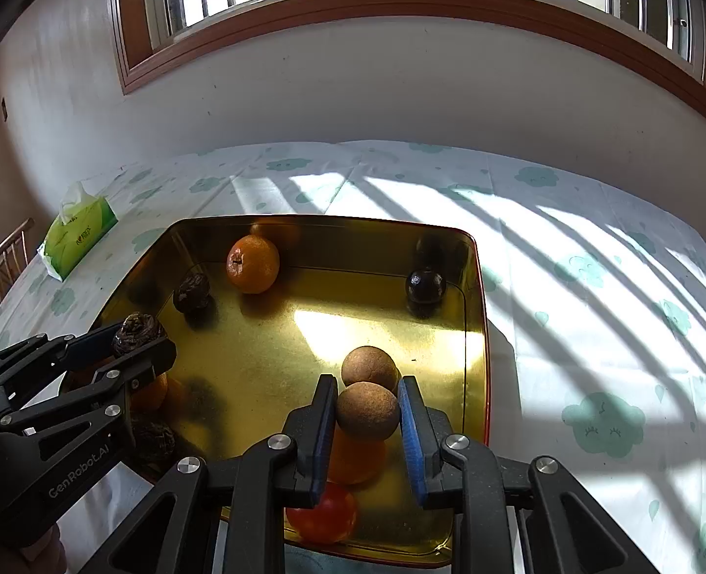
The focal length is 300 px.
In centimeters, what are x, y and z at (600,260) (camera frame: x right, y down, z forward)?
(23.9, -3.1, 22.0)

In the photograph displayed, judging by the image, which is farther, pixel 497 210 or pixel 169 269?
pixel 497 210

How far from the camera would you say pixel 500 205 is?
28.8cm

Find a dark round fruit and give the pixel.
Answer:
[426,286]

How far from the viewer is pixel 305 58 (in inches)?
17.84

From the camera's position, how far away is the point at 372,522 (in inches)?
4.33

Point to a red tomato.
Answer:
[325, 514]

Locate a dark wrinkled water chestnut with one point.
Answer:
[138,335]

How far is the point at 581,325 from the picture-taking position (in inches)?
6.85

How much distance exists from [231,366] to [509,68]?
0.572 meters

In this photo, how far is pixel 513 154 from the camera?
1.519 ft

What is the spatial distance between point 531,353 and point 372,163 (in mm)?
300

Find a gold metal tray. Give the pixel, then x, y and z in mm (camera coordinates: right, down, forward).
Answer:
[320, 225], at (-22, -42, 202)

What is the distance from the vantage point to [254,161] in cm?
42.4

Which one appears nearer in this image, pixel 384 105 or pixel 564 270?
pixel 564 270

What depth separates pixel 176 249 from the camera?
22.7cm

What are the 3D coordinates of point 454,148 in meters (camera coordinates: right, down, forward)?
(0.142, -0.201, 0.385)

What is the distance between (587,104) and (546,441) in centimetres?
55.4

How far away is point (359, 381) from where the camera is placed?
0.119m

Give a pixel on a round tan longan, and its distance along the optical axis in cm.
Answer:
(367, 411), 9.8 cm

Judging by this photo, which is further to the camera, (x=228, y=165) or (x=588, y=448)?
(x=228, y=165)

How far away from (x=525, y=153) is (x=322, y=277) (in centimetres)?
47.3

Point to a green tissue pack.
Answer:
(79, 237)
